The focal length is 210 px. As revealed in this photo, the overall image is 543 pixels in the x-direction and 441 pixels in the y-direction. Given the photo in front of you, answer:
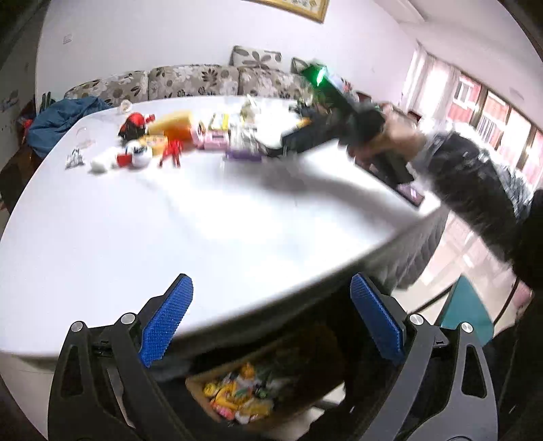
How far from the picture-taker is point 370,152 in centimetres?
25.5

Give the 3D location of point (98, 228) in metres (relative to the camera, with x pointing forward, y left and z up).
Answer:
(0.183, 0.202, -0.008)

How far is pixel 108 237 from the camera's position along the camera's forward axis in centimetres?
17.9

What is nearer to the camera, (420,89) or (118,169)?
(118,169)

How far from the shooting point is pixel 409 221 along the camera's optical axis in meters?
0.307

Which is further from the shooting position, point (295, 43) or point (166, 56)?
point (295, 43)

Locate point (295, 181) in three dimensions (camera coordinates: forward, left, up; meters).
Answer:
(0.322, -0.035, 0.062)

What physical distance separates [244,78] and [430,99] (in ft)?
12.498

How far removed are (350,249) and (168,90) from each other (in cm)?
170.2

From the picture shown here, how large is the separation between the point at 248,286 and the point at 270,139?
0.347 meters

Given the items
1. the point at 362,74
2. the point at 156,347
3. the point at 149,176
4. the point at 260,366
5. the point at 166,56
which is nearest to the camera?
the point at 156,347

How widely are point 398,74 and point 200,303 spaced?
414.7 cm

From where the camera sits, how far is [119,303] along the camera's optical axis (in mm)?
136

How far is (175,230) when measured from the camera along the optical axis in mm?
209

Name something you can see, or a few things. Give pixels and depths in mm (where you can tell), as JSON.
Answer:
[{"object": "floral sofa", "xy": [193, 79], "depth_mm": 1294}, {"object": "cardboard box", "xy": [257, 389], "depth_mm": 481}, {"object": "white ball", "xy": [139, 154], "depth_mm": 256}, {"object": "white table", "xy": [169, 221], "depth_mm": 216}, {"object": "teal chair", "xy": [468, 305]}, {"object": "red toy", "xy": [134, 123], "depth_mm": 322}]

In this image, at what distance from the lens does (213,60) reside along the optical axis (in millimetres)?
1399

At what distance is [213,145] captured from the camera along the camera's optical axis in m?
0.332

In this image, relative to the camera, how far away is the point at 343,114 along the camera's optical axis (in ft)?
0.731
